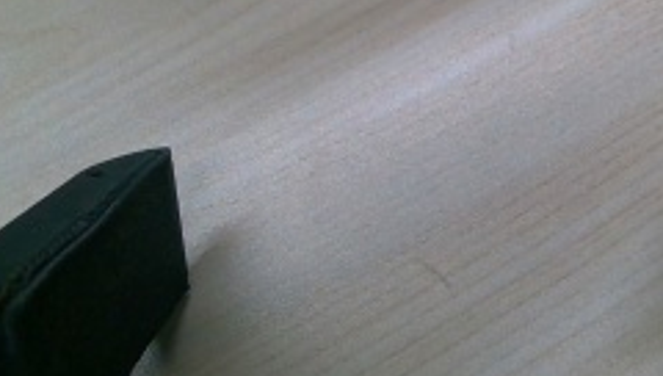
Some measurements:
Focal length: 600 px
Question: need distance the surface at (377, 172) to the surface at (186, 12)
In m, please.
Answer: about 0.07m

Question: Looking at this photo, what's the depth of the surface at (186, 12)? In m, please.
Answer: about 0.17m

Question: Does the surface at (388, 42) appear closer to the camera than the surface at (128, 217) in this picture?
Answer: no

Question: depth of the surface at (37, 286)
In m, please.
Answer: about 0.07m

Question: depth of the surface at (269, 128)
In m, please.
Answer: about 0.15m

